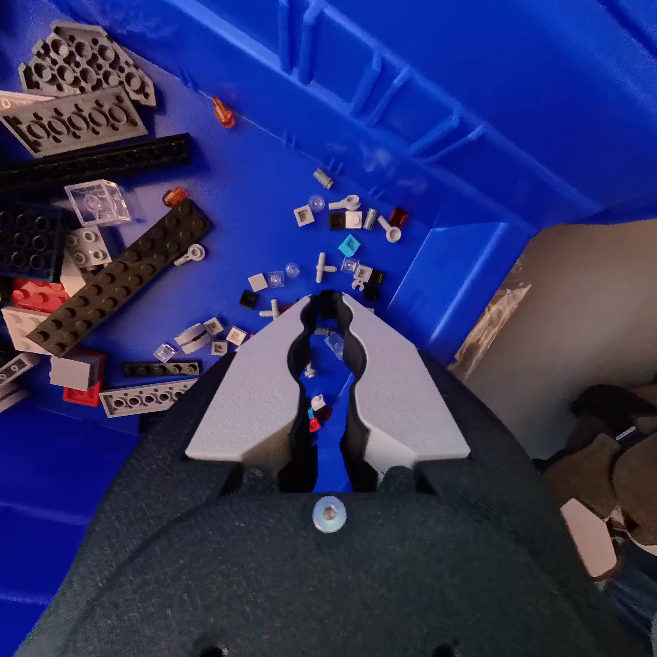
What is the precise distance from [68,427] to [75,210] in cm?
11.7

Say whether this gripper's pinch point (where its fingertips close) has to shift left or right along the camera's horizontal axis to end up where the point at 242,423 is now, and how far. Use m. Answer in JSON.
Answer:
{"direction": "left", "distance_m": 0.023}

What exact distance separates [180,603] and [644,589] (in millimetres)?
421

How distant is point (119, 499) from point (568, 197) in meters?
0.137

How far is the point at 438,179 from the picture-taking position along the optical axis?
0.329ft

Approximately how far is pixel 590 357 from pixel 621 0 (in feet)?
0.705

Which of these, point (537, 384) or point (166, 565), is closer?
point (166, 565)

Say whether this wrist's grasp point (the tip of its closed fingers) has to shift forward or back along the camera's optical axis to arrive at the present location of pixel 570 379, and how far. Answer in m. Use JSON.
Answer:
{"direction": "forward", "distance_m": 0.044}

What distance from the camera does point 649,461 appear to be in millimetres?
115

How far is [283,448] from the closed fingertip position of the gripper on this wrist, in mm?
96

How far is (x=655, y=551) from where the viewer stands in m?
0.117

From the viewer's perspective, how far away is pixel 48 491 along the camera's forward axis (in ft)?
0.413

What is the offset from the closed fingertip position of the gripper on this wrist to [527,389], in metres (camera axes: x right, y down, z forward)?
(0.141, 0.059, 0.043)

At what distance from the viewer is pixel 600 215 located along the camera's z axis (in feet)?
0.289

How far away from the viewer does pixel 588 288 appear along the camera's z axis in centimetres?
17.7

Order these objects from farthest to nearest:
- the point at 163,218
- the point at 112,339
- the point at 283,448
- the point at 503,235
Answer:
the point at 112,339 > the point at 163,218 > the point at 503,235 > the point at 283,448

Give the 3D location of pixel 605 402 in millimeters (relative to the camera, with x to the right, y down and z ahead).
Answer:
(172, 46, 171)

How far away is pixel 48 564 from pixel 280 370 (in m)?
0.124

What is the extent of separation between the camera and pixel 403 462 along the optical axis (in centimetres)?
6.4

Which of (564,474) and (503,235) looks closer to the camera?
(503,235)

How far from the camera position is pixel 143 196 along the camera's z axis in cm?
13.1

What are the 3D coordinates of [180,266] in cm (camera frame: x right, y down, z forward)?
(-7.6, -3.2, 14.1)

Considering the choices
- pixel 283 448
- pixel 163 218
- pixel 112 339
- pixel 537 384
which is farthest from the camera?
pixel 537 384

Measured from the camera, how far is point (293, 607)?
1.59 inches

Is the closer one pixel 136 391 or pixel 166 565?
pixel 166 565

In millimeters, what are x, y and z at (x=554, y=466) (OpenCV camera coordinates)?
(111, 68, 136)

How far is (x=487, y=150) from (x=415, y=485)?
0.090 m
